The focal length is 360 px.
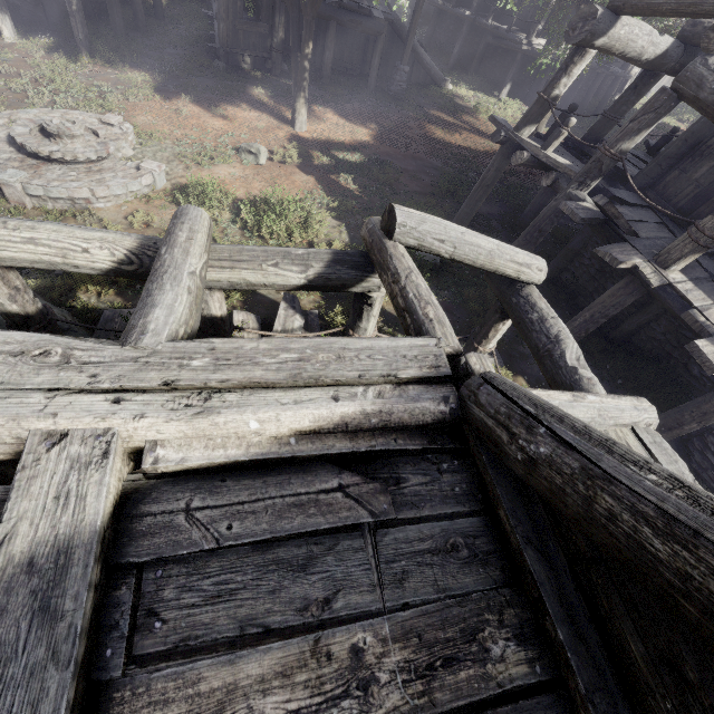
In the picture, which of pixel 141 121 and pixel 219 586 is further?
pixel 141 121

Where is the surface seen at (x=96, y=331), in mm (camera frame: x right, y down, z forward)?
(-4196, -404, 5750)

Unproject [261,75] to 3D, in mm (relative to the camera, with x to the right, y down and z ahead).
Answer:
(-4164, -12298, 15586)

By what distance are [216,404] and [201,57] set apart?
776 inches

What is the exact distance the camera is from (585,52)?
7.04 metres

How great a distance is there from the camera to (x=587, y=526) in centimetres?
155

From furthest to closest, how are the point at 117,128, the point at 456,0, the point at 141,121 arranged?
the point at 456,0 → the point at 141,121 → the point at 117,128

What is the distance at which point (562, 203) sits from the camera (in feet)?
21.4

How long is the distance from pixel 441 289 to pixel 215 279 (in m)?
5.90

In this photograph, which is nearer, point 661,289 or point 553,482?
point 553,482

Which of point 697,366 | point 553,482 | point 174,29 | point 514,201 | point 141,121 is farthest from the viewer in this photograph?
point 174,29

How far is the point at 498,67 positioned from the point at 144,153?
23.5 m

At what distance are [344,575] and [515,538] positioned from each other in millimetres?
992

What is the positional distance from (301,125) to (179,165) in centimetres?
503

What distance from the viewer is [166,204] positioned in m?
8.71

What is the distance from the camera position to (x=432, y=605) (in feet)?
6.15

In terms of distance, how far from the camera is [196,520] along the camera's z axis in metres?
1.84

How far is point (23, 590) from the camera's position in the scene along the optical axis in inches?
56.8

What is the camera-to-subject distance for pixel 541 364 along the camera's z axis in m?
4.72

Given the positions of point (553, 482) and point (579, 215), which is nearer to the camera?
point (553, 482)

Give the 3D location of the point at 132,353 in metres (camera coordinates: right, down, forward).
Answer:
(-1.37, -0.02, 2.18)

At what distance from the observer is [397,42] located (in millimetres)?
18062

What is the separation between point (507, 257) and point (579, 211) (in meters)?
3.08
